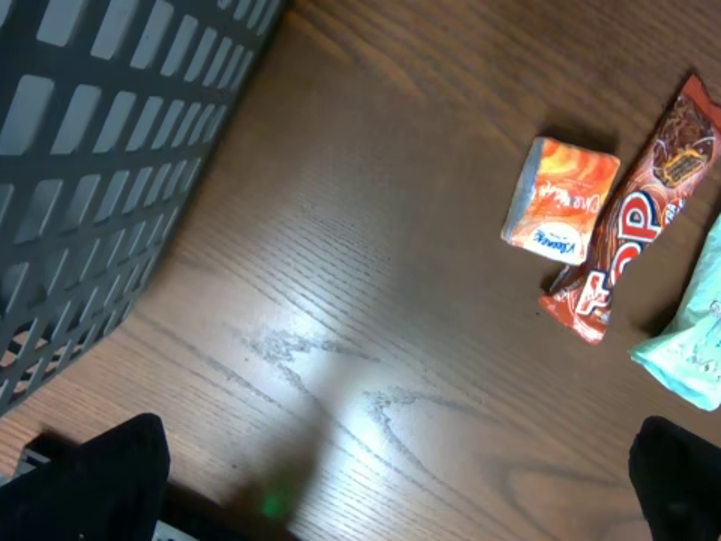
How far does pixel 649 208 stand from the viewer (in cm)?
30.6

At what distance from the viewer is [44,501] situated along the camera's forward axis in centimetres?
7.1

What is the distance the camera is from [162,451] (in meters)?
0.105

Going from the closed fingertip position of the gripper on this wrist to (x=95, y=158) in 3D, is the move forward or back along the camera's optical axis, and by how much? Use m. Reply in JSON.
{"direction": "forward", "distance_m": 0.111}

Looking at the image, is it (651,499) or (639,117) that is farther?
(639,117)

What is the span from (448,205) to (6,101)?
0.260 meters

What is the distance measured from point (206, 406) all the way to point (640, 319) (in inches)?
13.67

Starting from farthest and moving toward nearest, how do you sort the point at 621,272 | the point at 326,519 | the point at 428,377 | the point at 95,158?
the point at 326,519 > the point at 428,377 > the point at 621,272 > the point at 95,158

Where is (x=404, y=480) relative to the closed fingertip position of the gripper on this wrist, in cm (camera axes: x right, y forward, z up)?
(3.1, 30.5, -13.9)

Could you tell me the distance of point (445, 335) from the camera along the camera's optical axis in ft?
1.208

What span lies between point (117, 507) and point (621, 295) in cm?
34.6

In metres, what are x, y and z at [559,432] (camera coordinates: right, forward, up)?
(0.156, 0.372, -0.127)

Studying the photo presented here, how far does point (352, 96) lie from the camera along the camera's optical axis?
0.340 meters

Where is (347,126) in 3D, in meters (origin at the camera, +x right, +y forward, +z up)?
(-0.009, 0.345, 0.101)

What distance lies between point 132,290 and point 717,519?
35.1 centimetres

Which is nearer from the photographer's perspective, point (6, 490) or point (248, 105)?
point (6, 490)

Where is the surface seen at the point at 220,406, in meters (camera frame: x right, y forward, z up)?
(-0.115, 0.409, -0.112)

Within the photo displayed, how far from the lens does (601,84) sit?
314mm

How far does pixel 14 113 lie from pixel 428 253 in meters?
0.258

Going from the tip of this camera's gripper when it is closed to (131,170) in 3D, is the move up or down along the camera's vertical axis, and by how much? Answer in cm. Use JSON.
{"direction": "up", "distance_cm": 8.2}

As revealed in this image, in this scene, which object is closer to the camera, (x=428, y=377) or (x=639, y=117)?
(x=639, y=117)

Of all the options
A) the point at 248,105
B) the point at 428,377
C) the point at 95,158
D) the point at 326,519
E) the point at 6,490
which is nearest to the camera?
the point at 6,490

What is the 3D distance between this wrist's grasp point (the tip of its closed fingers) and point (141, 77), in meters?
0.184

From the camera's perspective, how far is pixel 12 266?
0.192 metres

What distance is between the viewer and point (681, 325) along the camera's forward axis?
30.9cm

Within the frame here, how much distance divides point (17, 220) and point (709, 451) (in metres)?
0.210

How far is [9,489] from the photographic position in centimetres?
7.0
